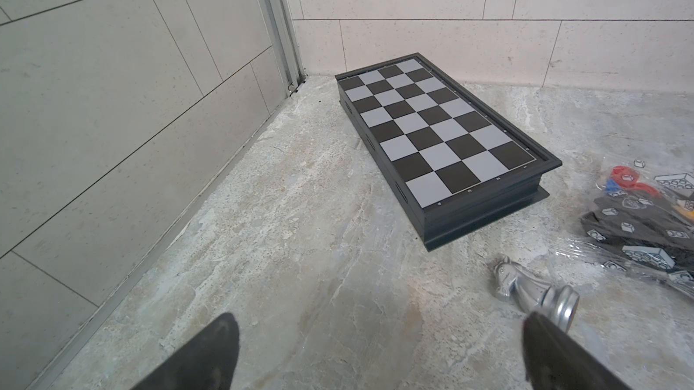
Prompt: from the fingertips, is the chessboard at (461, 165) under 30 cm away
Return a boolean.
Response: true

Prompt: Sideways adjustment for the silver chess knight?
Response: right by 10.7 cm

Prompt: Approach-axis distance from fingertips to the silver chess knight, please.
Response: approx. 6.1 cm

